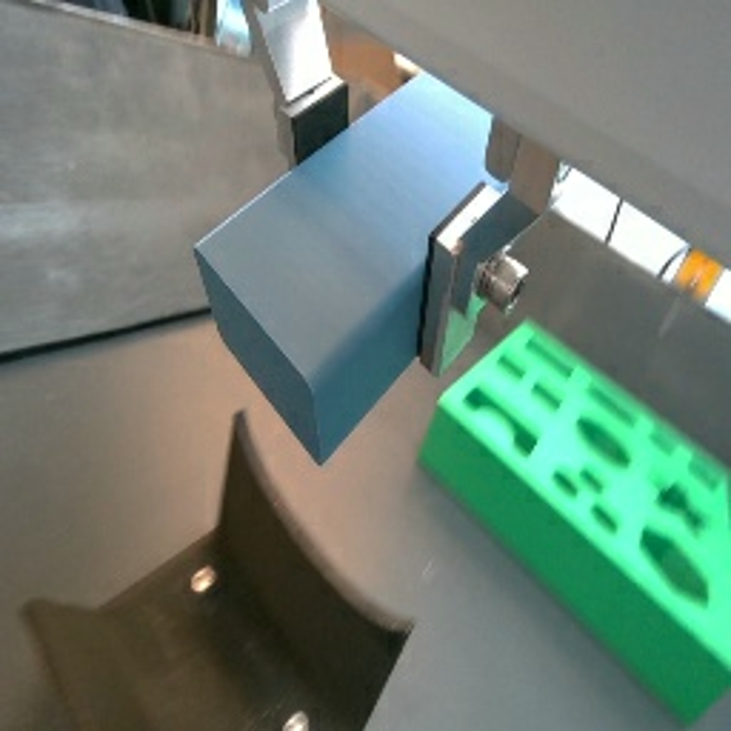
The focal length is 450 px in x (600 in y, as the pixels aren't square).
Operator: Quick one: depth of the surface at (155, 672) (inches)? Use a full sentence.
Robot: From the viewpoint of this photo, the surface at (155, 672) is 8.2in away.
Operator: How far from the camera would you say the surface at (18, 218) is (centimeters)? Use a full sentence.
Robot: Along the camera's viewing axis, the surface at (18, 218) is 31.7cm out.
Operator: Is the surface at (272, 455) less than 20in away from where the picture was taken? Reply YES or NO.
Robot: YES.
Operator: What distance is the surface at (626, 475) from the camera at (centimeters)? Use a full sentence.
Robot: The camera is separated from the surface at (626, 475) by 37.9cm.
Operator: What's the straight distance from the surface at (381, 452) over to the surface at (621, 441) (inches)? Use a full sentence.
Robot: The Euclidean distance from the surface at (381, 452) to the surface at (621, 441) measures 9.2in.
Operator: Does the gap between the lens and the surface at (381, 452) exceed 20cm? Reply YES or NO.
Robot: YES.
